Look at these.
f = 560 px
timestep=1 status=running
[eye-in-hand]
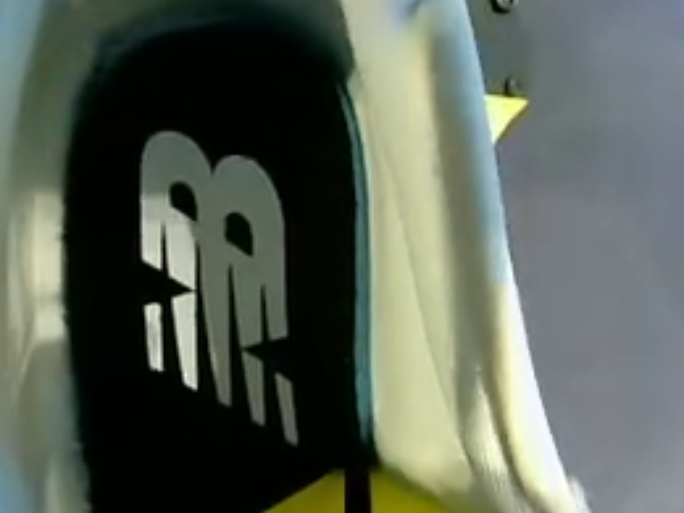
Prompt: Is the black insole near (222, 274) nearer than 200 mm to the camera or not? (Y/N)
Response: Y

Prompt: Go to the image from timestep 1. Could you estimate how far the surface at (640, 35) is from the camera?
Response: 171 mm

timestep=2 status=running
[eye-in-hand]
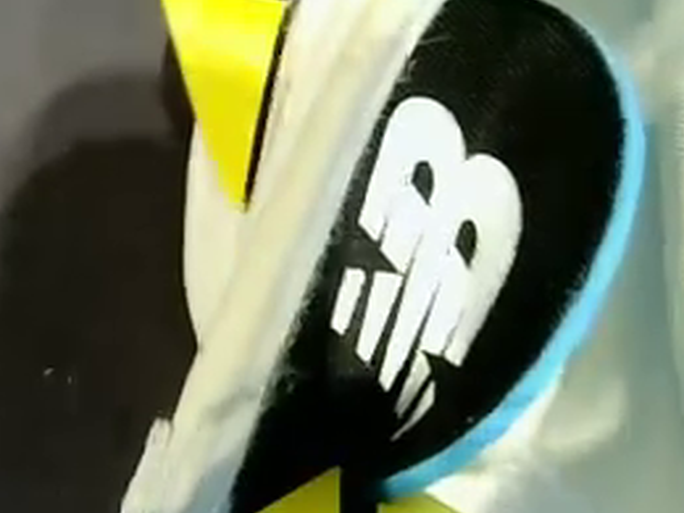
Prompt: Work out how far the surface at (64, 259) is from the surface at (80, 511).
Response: 64 mm

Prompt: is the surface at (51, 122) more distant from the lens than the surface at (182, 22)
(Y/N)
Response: Y

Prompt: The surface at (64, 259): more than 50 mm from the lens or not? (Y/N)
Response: Y

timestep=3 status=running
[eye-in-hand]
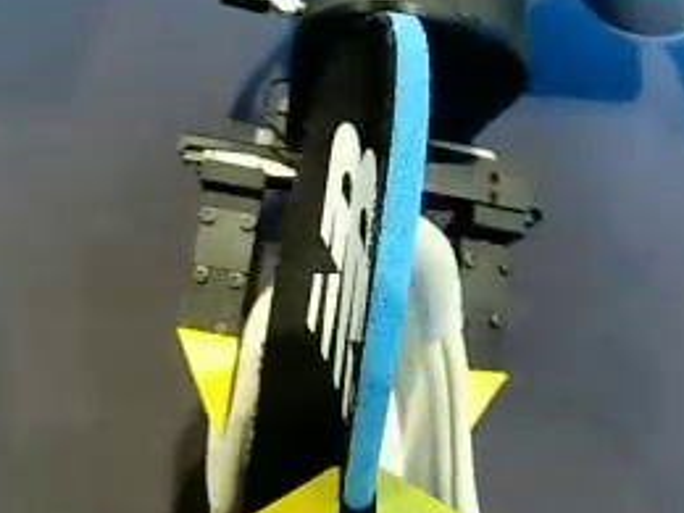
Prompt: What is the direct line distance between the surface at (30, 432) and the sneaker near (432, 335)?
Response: 179 mm

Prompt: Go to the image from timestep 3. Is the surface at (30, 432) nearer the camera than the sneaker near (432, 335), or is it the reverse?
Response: The sneaker near (432, 335)

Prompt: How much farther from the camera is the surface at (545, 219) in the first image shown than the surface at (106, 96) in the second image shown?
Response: 33 mm

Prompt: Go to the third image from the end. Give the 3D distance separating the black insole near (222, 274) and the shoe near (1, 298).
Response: 44 mm

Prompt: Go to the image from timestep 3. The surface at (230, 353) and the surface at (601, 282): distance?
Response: 207 mm

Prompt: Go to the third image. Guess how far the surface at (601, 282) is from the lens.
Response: 281 mm

